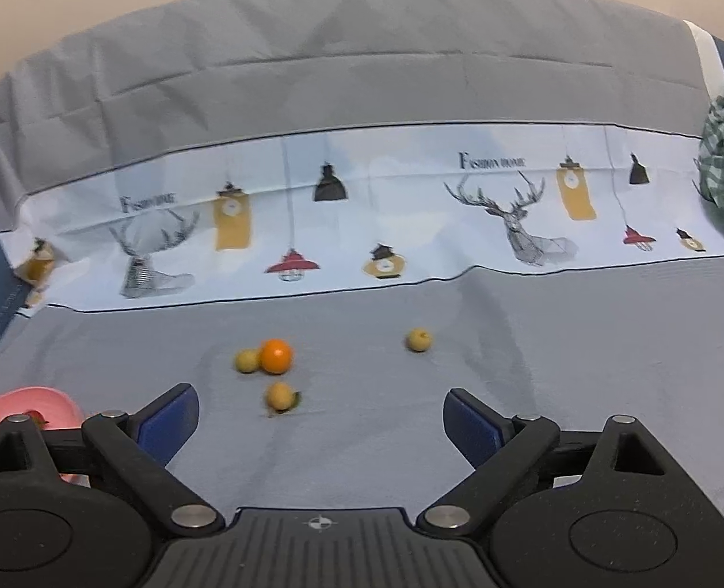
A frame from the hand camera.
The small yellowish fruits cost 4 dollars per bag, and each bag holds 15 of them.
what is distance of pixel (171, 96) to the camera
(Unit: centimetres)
57.6 centimeters

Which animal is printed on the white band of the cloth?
A deer with large antlers is printed on the white band.

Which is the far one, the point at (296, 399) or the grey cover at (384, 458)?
the point at (296, 399)

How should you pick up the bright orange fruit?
Gently, without squeezing it hard.

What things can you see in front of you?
I can see a grey cloth with a printed white band, a bright orange fruit, three small yellowish fruits, part of a pink dish and my gripper's two jaws.

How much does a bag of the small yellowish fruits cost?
A bag of the small yellowish fruits costs 4 dollars.

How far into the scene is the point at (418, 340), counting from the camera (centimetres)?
47.4 centimeters

